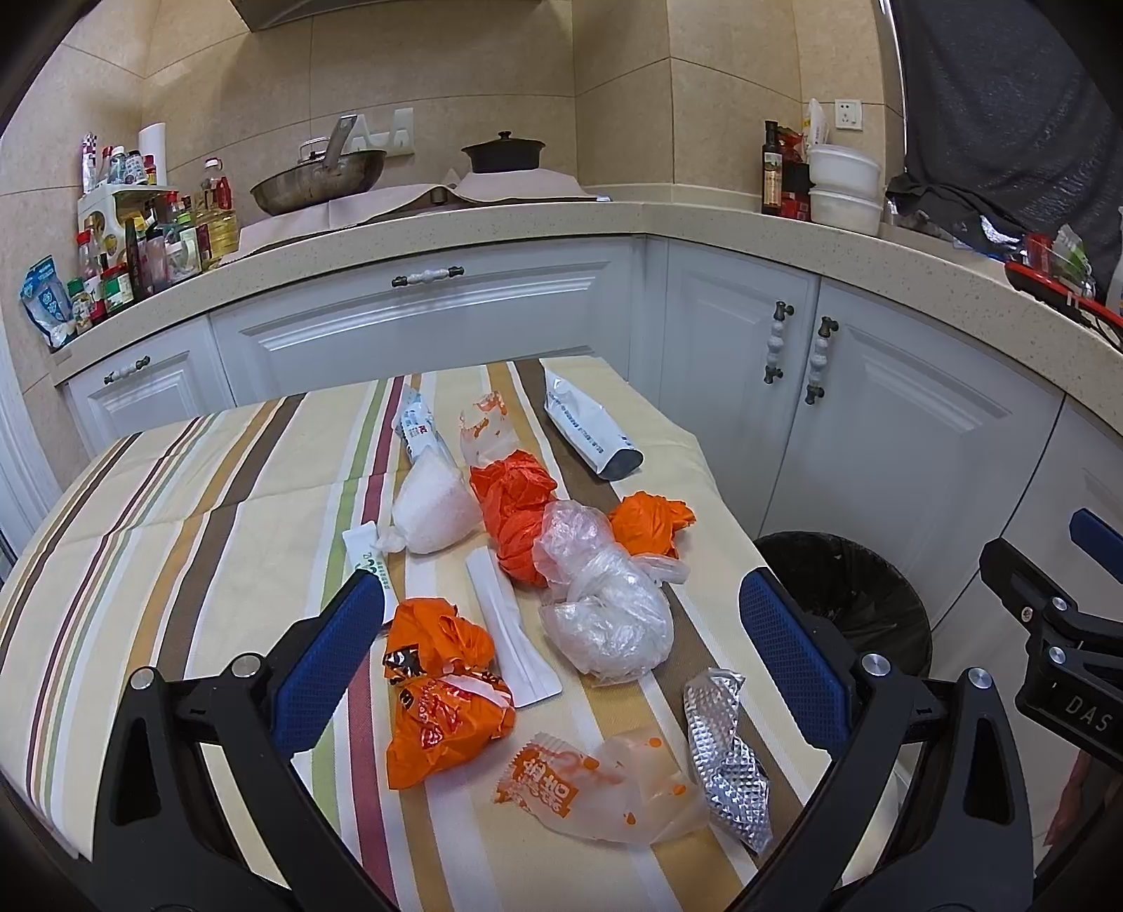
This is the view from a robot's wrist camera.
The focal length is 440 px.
Prompt: Viewing this photo on a small screen that starts at the top and scrolls down, which of the embossed foil wrapper or the white pouch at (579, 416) comes into view last?
Response: The embossed foil wrapper

Prompt: Sorting detections by x descending, would the embossed foil wrapper come before or after an object sitting exactly at the image centre?
Response: Before

Prompt: Suppose a cable pulls the white pouch and the embossed foil wrapper toward the lens at the same speed. Does the white pouch arrive first?
Response: No

